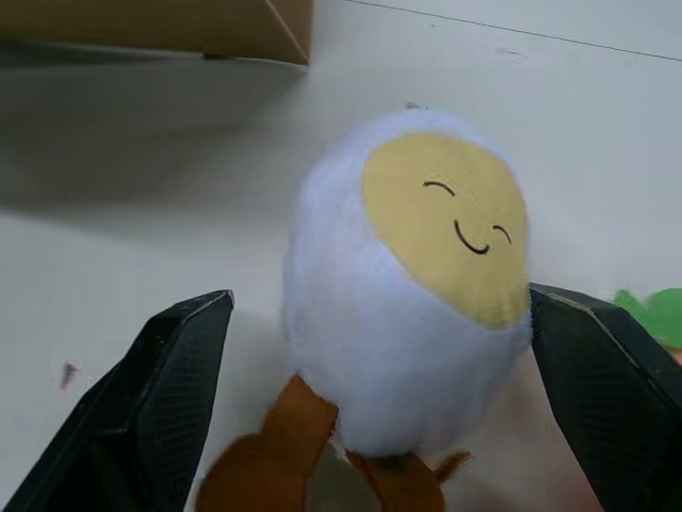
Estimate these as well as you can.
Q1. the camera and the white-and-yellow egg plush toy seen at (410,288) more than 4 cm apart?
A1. yep

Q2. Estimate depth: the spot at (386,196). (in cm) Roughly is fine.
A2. Its depth is about 9 cm.

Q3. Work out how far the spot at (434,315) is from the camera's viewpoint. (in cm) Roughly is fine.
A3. 8 cm.

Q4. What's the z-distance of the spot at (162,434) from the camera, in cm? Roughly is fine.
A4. Approximately 7 cm.

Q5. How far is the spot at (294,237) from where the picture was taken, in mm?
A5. About 97 mm from the camera.

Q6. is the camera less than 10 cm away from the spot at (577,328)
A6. yep

